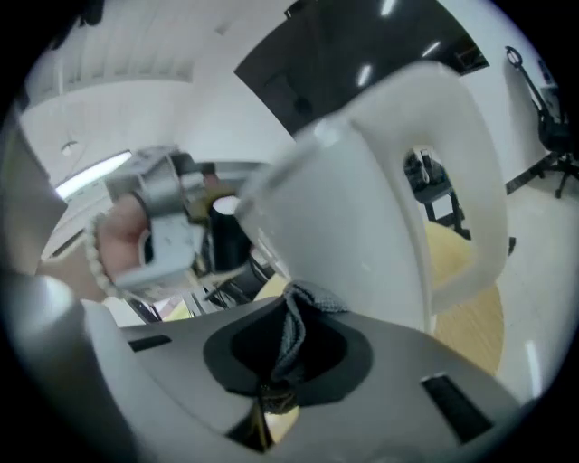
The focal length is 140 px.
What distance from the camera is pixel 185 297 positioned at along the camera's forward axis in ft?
2.298

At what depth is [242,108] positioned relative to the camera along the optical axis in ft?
3.062

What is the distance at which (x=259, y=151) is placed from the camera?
1.109 meters

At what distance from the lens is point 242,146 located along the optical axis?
44.80 inches

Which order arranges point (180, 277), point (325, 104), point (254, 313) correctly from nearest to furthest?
point (254, 313)
point (180, 277)
point (325, 104)

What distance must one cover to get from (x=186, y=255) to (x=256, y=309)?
3.16 inches

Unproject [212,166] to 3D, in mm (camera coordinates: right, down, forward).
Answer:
(-83, -65, 124)

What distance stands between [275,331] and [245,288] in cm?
121.2

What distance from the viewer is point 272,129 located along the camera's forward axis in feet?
3.174

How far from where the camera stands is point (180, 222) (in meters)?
0.100

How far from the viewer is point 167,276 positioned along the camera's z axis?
8.4 centimetres

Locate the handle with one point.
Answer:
(469,180)

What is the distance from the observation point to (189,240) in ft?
0.330

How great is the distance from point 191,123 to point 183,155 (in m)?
1.941

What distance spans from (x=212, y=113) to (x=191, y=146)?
0.579m

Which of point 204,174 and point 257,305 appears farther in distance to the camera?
point 204,174

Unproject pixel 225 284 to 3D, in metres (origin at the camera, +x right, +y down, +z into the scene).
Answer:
(-0.363, 0.307, 0.683)

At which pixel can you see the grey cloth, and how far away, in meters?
[292,326], 0.070 meters

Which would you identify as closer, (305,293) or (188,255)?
(305,293)
